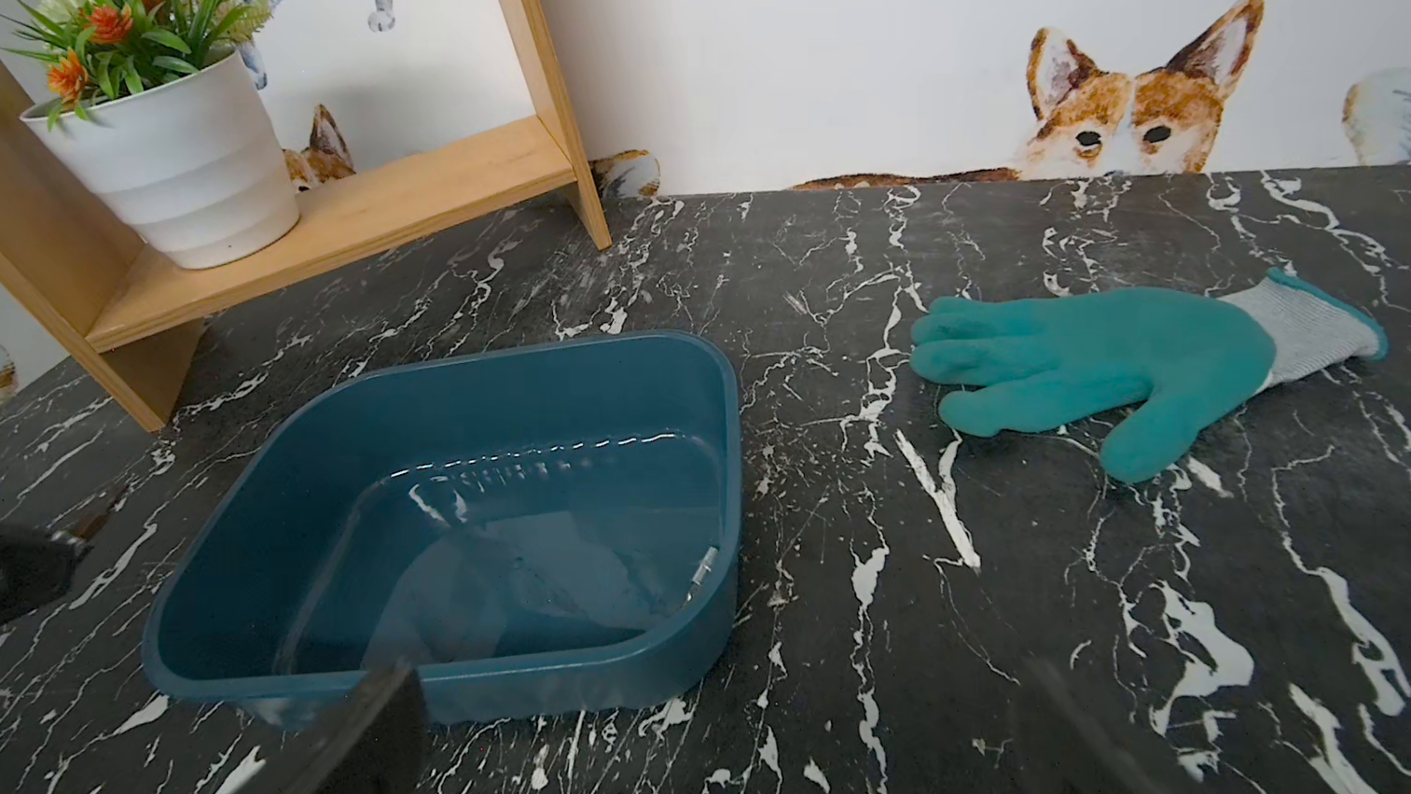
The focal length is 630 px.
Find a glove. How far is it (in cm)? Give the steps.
Position in the image: (1061, 357)
Edge pixels: (944, 398), (1326, 366)
Apparent size = sqrt((1326 - 944)^2 + (398 - 366)^2) = 383 px
Real size ≈ 19.2 cm
Depth = focal length * real size / apparent size = 630 * 19.2 / 383 = 31.6 cm
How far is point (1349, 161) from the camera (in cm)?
47.7
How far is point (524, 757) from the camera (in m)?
0.253
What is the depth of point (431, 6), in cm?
59.3
